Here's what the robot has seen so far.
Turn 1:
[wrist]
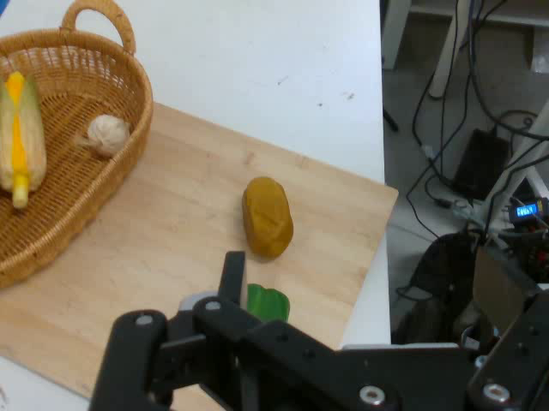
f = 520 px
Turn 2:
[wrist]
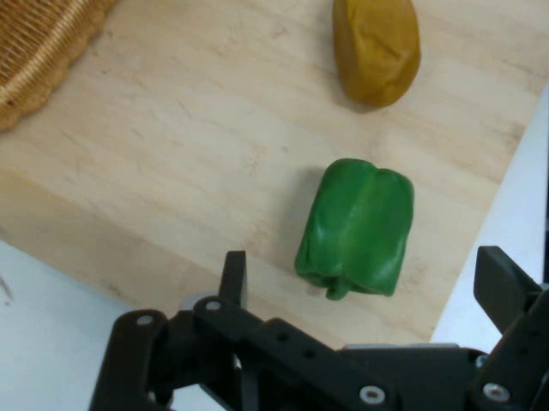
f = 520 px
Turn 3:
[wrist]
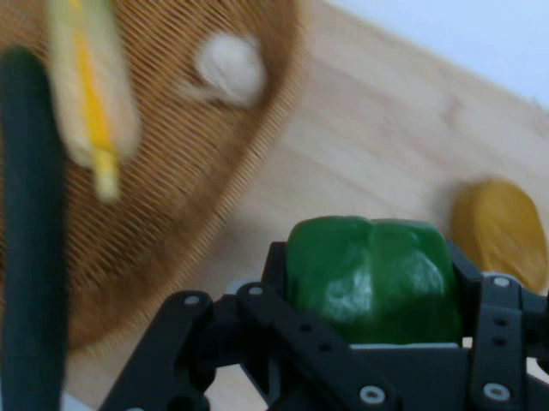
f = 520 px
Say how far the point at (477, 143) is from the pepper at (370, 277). 0.279 metres
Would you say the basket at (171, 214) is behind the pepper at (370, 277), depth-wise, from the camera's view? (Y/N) Y
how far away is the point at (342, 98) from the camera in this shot 0.407 metres
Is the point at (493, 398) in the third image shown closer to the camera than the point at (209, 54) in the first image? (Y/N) Y
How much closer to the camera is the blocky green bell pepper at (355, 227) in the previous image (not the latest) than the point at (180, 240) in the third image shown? 0.072 metres
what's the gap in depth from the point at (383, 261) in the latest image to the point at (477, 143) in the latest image 0.237 metres
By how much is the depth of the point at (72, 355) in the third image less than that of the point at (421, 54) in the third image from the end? 1.370 metres
